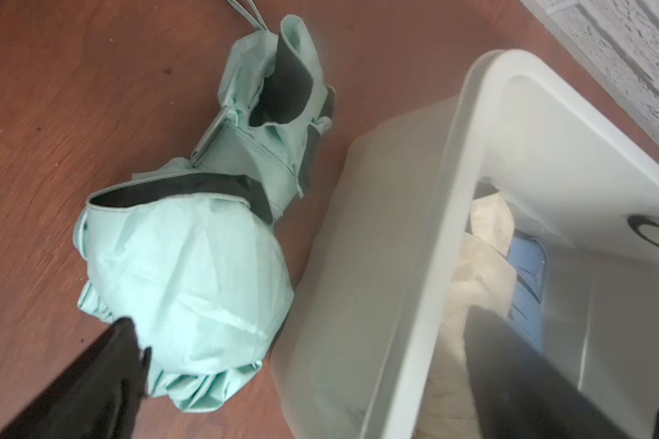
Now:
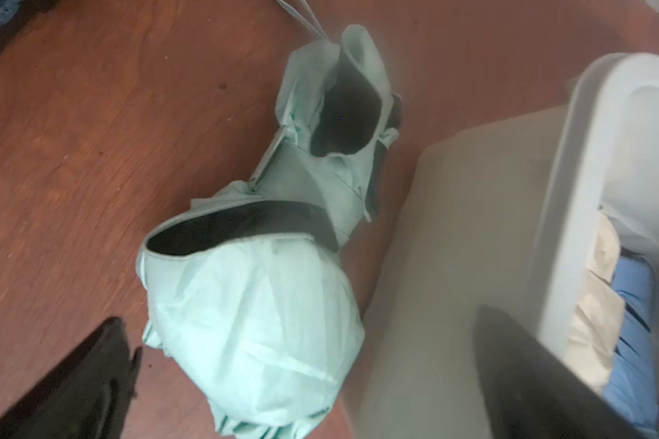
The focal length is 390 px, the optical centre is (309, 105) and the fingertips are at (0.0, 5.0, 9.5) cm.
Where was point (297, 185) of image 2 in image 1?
[236, 161]
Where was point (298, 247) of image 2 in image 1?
[234, 209]
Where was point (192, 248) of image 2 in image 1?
[135, 201]
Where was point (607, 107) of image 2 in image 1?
[488, 91]
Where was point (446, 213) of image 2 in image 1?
[369, 190]
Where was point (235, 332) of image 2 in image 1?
[172, 285]
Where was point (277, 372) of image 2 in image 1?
[211, 324]
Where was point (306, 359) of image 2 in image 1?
[238, 312]
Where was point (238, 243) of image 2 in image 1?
[178, 199]
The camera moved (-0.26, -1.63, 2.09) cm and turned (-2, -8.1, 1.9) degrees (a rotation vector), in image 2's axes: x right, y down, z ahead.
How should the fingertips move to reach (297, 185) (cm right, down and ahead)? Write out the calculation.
Match in image 1: (236, 161)
Lens distortion: small
Corrected for the turn = (236, 161) rotated by (2, 8.1, -1.9) degrees = (294, 148)
Shift in y = 148 − 185 = -37 px
Pixels from centre = 148 − 105 = 43 px
Depth = (focal length × move down − pixels from centre × move ahead) / shift = (390 × (-1.63) − 43 × 2.09) / (-37) = (-635.7 − 89.87) / (-37) = -725.57 / (-37) = 19.6 cm
Right of the camera ≈ -0.6 cm
Down from the camera ≈ 3.7 cm
Offset = (right, down, depth) − fingertips = (-0.6, 3.7, 19.6) − (0.0, 5.0, 9.5) = (-0.6, -1.3, 10.1) cm
Is that point where the fingertips would close? no
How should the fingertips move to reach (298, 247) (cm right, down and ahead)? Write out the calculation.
Match in image 1: (234, 209)
Lens distortion: small
Corrected for the turn = (234, 209) rotated by (2, 8.1, -1.9) degrees = (294, 194)
Shift in y = 194 − 247 = -53 px
Pixels from centre = 194 − 105 = 89 px
Depth = (focal length × move down − pixels from centre × move ahead) / shift = (390 × (-1.63) − 89 × 2.09) / (-53) = (-635.7 − 186.01) / (-53) = -821.71 / (-53) = 15.5 cm
Right of the camera ≈ -0.4 cm
Down from the camera ≈ 5.3 cm
Offset = (right, down, depth) − fingertips = (-0.4, 5.3, 15.5) − (0.0, 5.0, 9.5) = (-0.4, 0.3, 6.0) cm
Is that point where the fingertips would close? no
